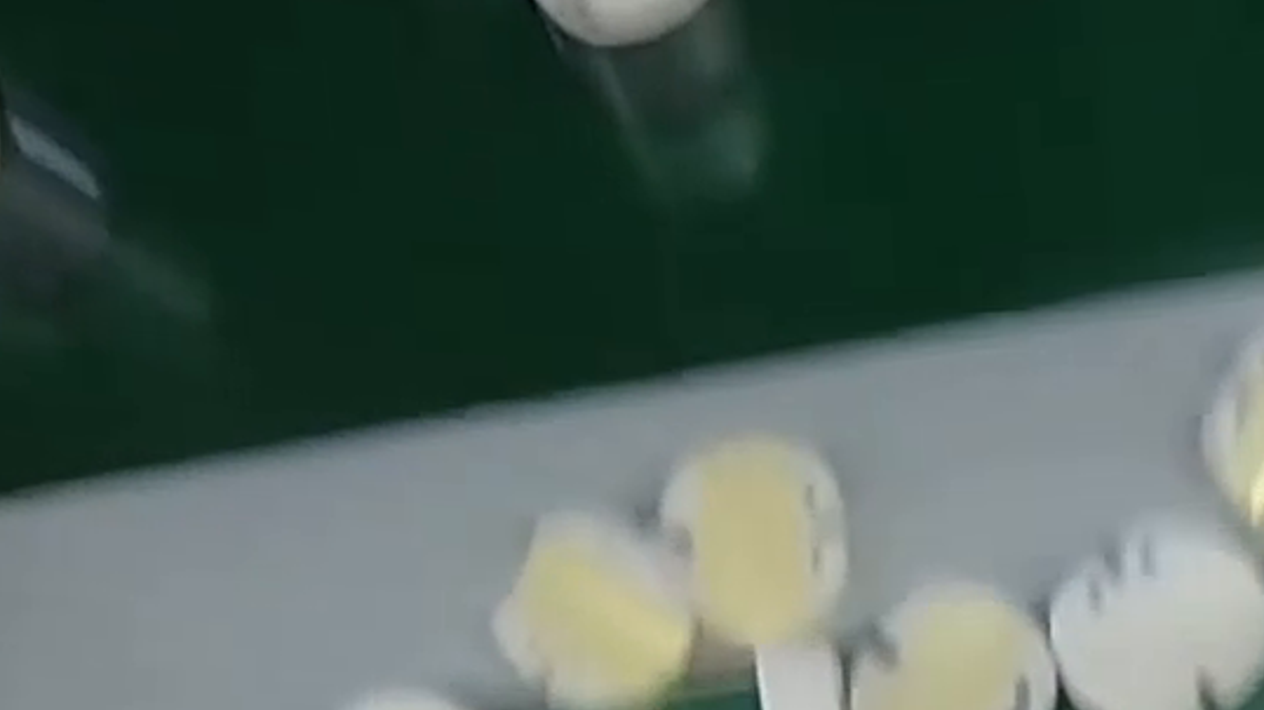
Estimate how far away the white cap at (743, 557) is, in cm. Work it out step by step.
Edge pixels: (755, 436), (754, 654)
Physical size: about 3.0 cm
Size in the image = sqrt((755 - 754)^2 + (654 - 436)^2) = 218 px
Focal length: about 1680 px
Distance from the camera = focal length * physical size / size in the image = 1680 * 3.0 / 218 = 23.1 cm
